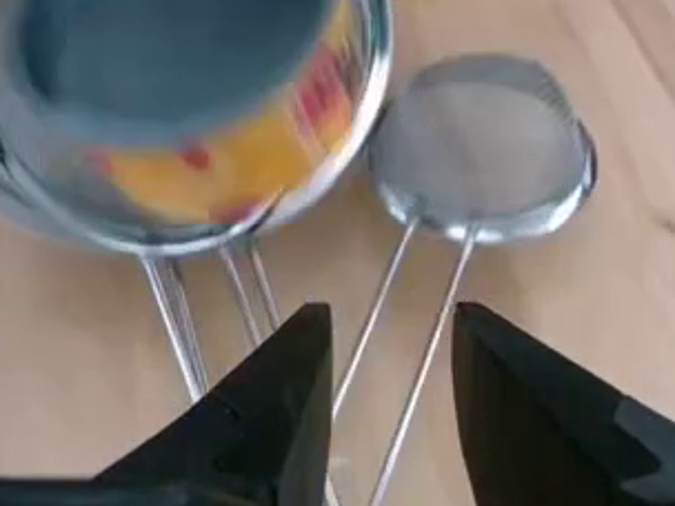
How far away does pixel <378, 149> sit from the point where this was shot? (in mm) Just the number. 257
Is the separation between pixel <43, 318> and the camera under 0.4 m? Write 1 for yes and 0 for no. 1
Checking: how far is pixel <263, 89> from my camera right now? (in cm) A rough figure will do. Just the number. 13
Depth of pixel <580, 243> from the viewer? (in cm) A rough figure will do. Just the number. 27
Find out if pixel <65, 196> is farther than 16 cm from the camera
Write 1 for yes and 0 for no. 1
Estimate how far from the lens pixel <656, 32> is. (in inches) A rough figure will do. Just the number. 13
